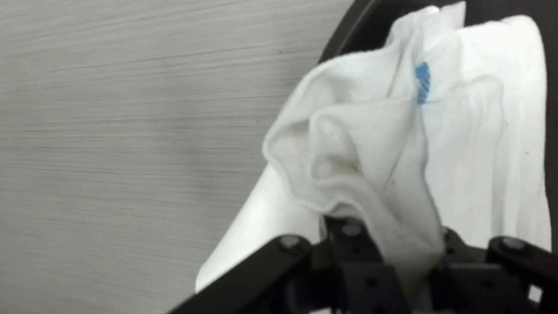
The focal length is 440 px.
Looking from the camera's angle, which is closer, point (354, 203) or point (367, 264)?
point (367, 264)

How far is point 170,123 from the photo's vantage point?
0.311 m

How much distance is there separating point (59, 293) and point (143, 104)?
28.1cm

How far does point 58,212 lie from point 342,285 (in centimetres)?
38.4

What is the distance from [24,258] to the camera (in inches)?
18.72

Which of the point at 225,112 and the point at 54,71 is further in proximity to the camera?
the point at 54,71

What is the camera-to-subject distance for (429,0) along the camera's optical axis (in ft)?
0.621

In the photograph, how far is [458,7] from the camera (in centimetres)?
19.1

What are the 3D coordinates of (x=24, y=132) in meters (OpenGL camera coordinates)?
(-0.220, 0.021, -0.385)

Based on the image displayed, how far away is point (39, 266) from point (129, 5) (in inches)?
12.72

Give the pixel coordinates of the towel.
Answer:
[471,157]

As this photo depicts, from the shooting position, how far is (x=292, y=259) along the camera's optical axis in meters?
0.112

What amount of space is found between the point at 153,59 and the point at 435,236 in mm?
231

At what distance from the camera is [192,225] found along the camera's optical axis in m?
0.344

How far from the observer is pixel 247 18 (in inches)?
10.02

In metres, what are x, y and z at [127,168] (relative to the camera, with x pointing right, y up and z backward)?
(-0.120, -0.009, -0.348)

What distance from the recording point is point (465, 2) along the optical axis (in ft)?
0.636

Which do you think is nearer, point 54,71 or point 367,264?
point 367,264
